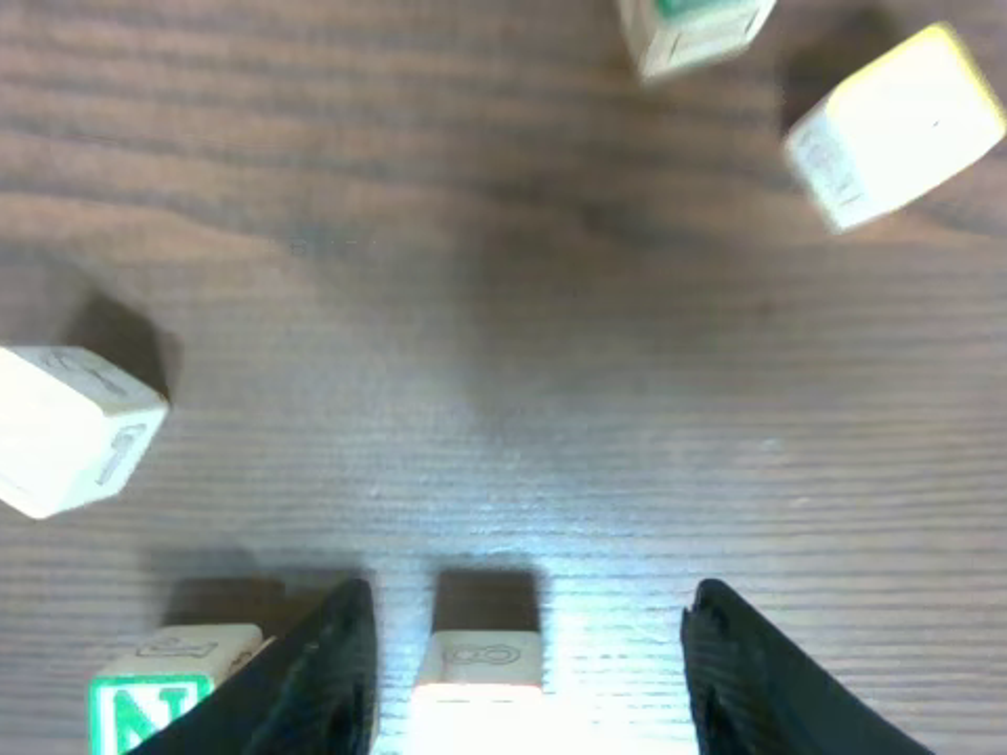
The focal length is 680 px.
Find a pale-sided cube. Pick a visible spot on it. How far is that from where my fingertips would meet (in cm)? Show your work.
Where the fingertips would meet: pixel (518, 619), depth: about 9.5 cm
Pale-sided cube: pixel (51, 420), depth: about 15.4 cm
Ahead = object depth - fingertip depth = 15.4 - 9.5 = 5.9 cm
Right of the fingertips: about -10.7 cm
Down from the fingertips: about -2.4 cm
Distance = sqrt(ahead^2 + right^2 + down^2) = sqrt(5.9^2 + (-10.7)^2 + (-2.4)^2) = 12.5 cm
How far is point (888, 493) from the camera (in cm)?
18.2
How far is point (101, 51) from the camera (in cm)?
18.1
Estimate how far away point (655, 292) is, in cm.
18.2
